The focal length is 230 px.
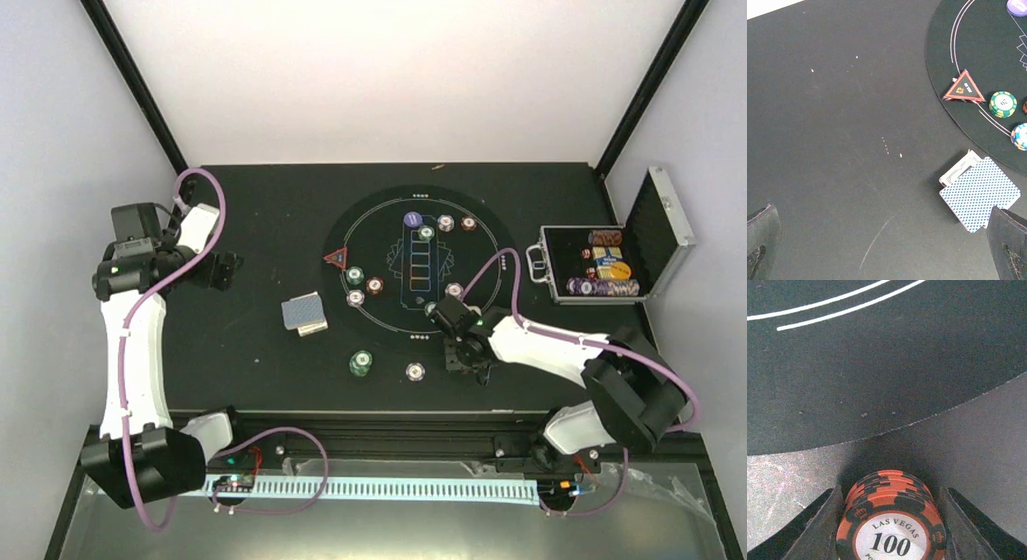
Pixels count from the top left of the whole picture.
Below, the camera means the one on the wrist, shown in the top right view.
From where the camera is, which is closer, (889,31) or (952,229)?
(952,229)

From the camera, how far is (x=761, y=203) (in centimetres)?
34.1

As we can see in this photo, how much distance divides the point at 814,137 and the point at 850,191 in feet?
0.356

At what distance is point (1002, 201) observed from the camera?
11.58 inches

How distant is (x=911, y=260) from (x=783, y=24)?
1.607 feet

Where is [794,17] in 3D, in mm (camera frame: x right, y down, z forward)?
(-189, -252, 464)

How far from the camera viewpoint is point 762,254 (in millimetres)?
81

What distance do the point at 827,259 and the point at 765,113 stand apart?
0.260m

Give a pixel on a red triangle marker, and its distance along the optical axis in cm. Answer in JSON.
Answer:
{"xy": [963, 88], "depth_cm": 37.9}

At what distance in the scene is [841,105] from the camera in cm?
39.1

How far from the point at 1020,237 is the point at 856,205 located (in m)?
0.283

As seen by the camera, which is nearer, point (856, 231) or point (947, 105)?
point (856, 231)

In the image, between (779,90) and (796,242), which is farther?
(779,90)

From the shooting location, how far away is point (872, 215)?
13.01 inches

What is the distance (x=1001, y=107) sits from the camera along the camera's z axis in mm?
361

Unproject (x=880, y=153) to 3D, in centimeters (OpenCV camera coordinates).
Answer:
(-1.1, 2.1, 36.1)

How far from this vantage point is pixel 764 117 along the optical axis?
0.390 metres

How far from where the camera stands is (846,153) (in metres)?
0.363
